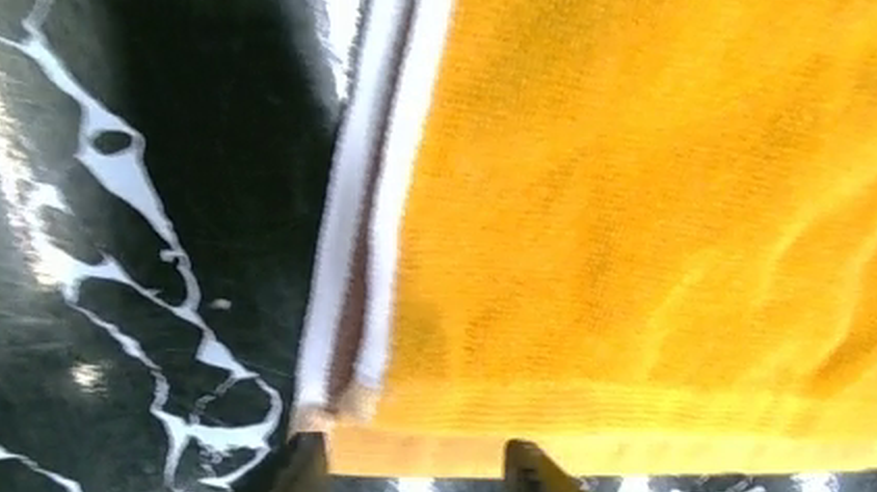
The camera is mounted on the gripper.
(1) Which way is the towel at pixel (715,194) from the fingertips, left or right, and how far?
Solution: Something like 6.5 cm right.
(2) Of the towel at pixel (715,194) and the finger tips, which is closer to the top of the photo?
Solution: The towel at pixel (715,194) is nearer the top of the photo than the finger tips.
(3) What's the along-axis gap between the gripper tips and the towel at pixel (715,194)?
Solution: 6.0 cm forward.
